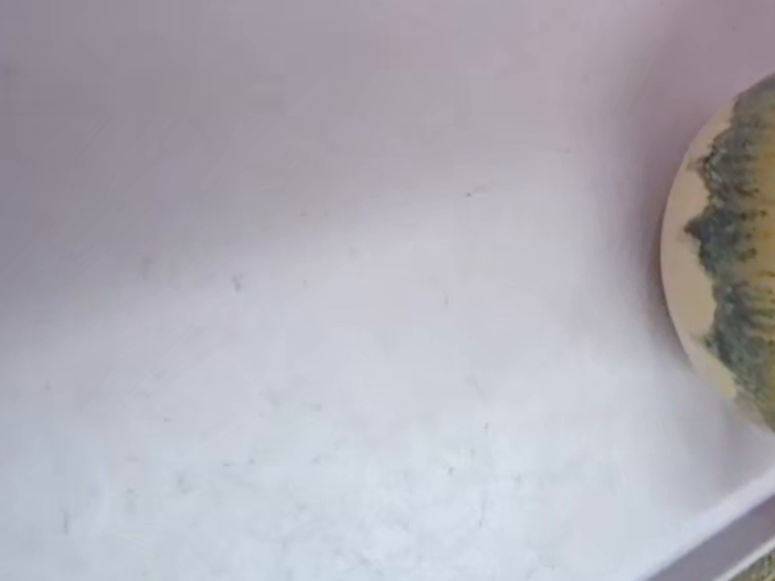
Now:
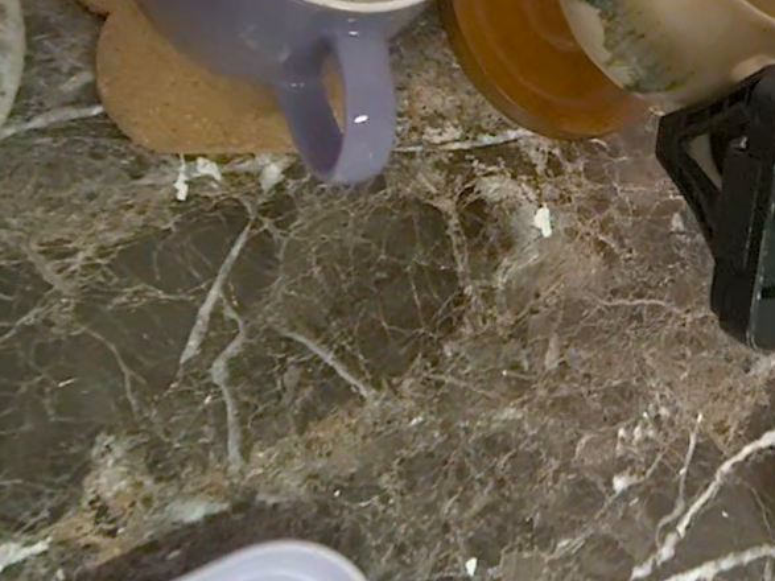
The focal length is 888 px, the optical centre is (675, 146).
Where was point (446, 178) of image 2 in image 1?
out of view
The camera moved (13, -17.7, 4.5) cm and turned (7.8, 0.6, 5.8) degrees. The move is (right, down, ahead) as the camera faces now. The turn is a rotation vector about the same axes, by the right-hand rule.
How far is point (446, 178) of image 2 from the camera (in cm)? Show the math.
In image 1: out of view, so can't triangulate
Estimated depth: about 33.4 cm
